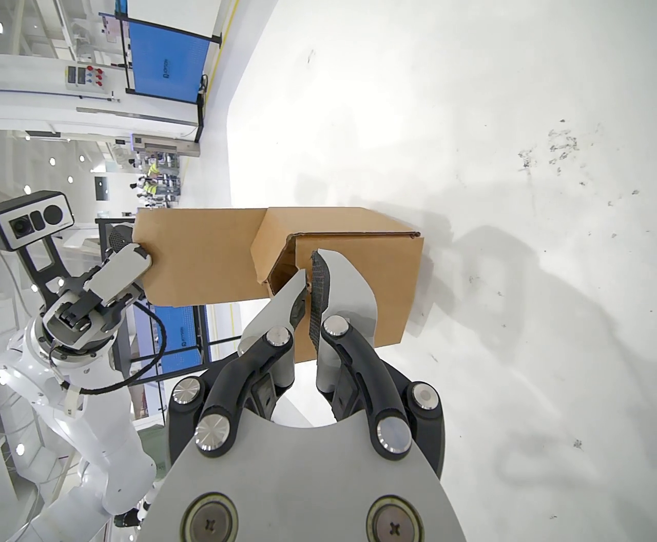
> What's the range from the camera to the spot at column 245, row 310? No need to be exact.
0.58 m.
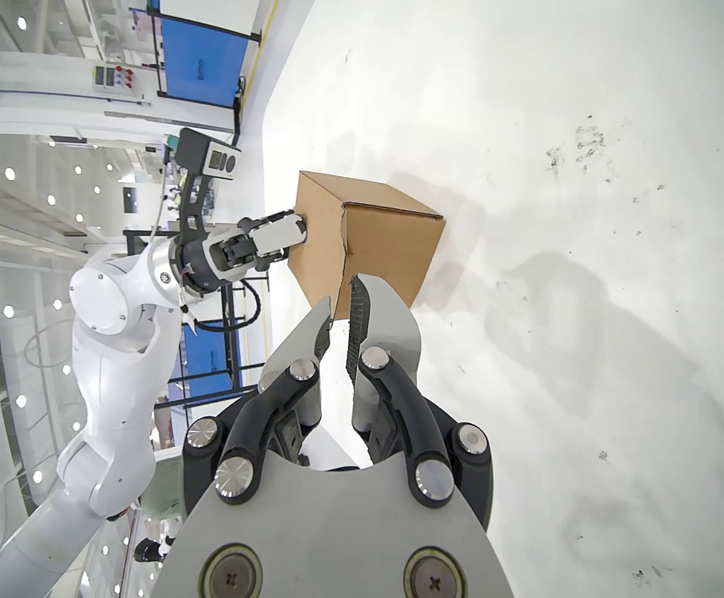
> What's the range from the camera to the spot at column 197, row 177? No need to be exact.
0.27 m.
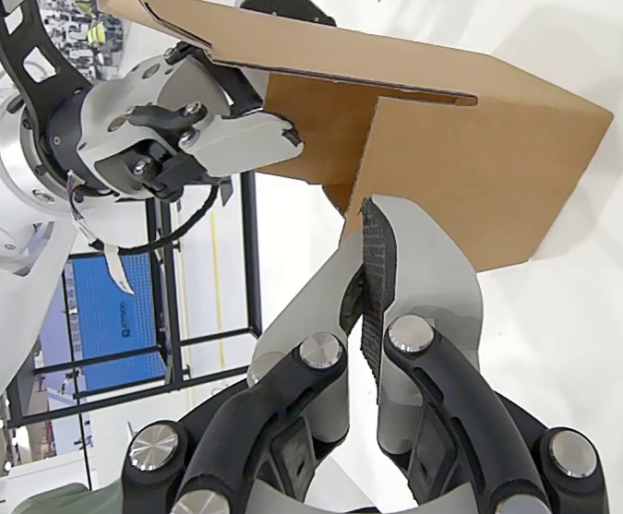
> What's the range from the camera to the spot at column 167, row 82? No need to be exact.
0.22 m.
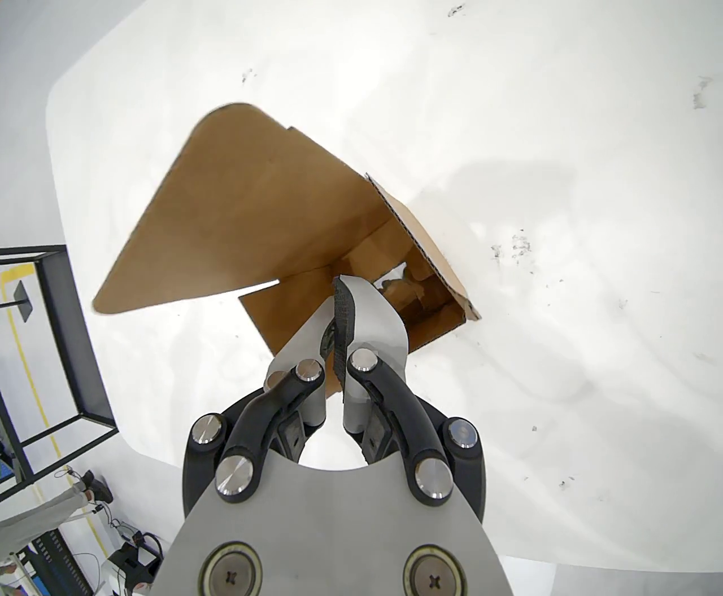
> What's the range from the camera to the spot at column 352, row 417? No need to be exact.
0.09 m.
